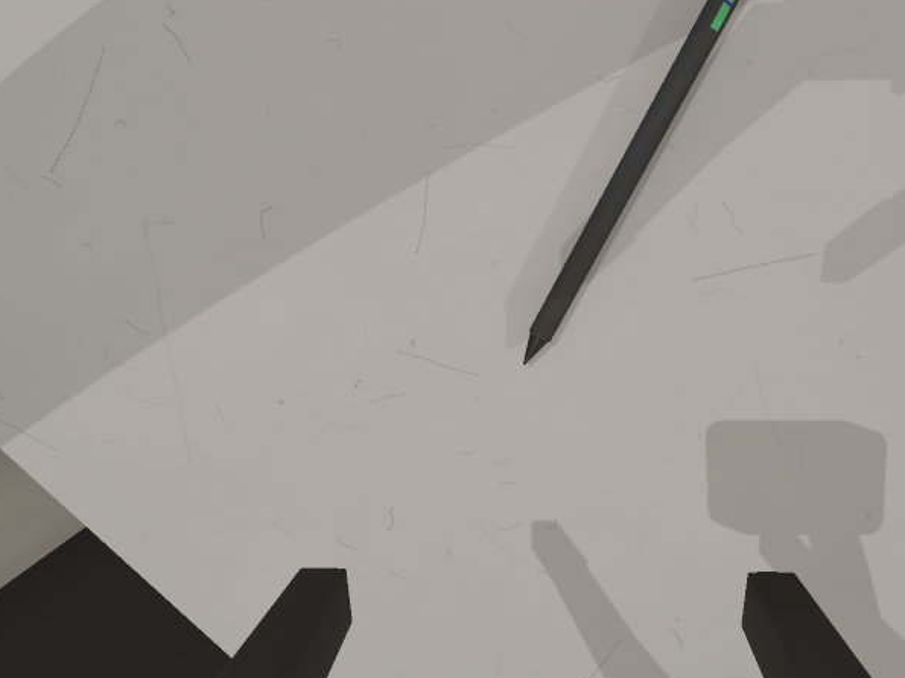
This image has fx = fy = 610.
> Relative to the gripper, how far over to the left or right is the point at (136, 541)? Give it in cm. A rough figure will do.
Around 14 cm to the left.
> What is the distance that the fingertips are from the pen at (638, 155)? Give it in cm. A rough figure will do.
The pen at (638, 155) is 12 cm away.
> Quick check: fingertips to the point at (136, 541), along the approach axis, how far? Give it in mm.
The point at (136, 541) is 96 mm ahead.
